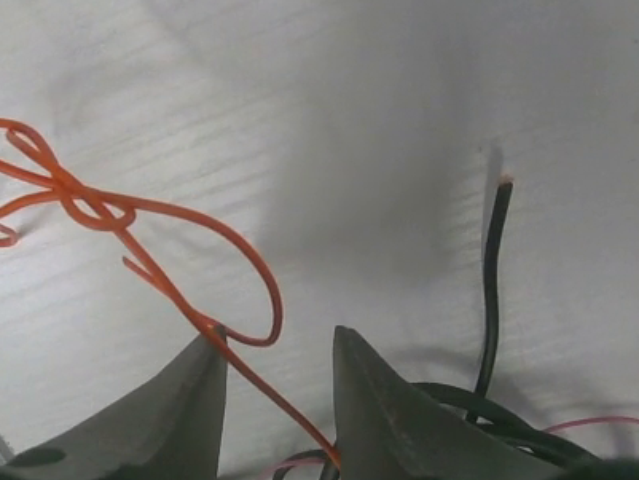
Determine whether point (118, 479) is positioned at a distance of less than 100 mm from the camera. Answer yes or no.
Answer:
yes
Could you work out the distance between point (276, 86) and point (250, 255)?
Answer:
44 mm
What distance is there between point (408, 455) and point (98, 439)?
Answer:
41 mm
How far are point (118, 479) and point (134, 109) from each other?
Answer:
110 mm
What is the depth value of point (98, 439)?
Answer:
80 mm
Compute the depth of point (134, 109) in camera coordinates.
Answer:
153 mm
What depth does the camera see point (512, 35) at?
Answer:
140 mm
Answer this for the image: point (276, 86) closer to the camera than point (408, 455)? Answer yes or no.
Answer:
no
